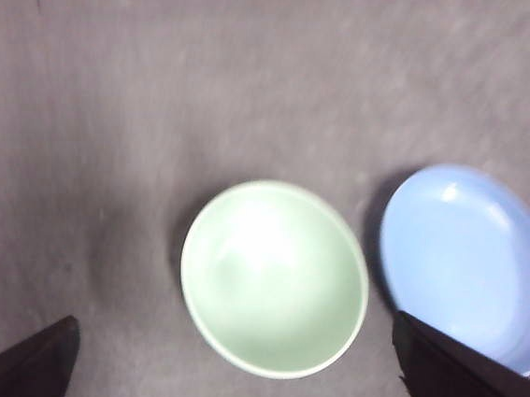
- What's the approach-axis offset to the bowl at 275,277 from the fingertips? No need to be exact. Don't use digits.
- twenty-one centimetres
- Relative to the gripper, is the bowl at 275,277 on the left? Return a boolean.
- false
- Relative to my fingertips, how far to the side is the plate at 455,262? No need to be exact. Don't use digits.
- twenty-one centimetres right
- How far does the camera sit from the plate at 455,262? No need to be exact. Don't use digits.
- forty-one centimetres
